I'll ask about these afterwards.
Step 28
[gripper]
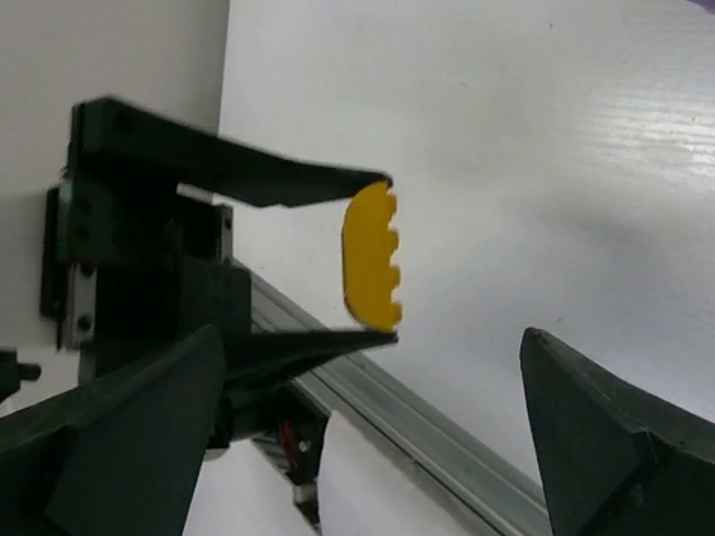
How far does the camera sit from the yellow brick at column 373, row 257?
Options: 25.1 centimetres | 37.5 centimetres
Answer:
25.1 centimetres
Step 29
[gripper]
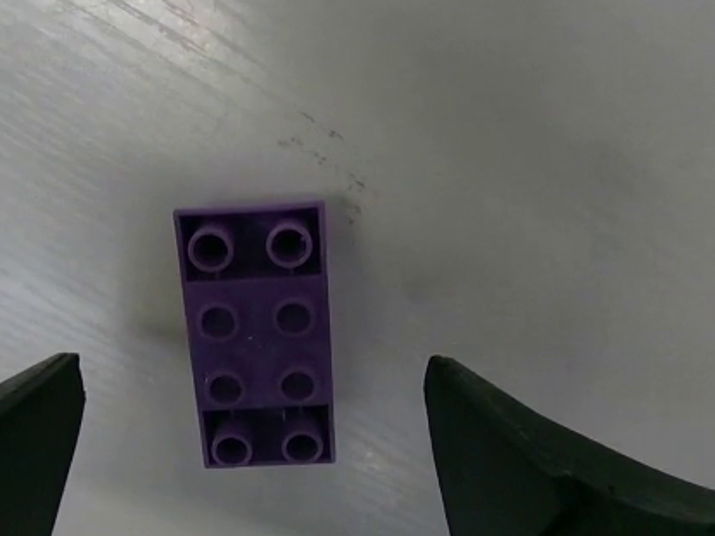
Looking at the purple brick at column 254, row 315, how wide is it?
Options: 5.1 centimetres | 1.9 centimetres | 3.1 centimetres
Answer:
3.1 centimetres
